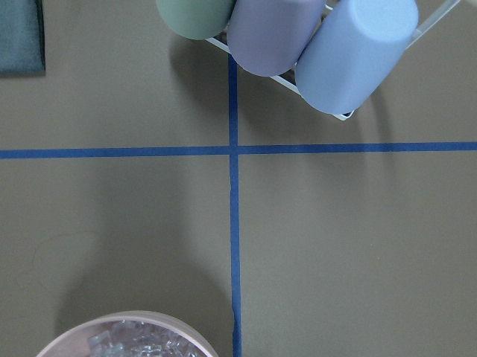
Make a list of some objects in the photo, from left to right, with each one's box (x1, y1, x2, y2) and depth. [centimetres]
- dark teal cloth: [0, 0, 45, 74]; 38.8 cm
- pink bowl: [37, 311, 218, 357]; 32.7 cm
- green cup: [156, 0, 236, 39]; 31.8 cm
- white wire rack: [206, 0, 461, 120]; 39.1 cm
- blue cup: [295, 0, 419, 115]; 25.2 cm

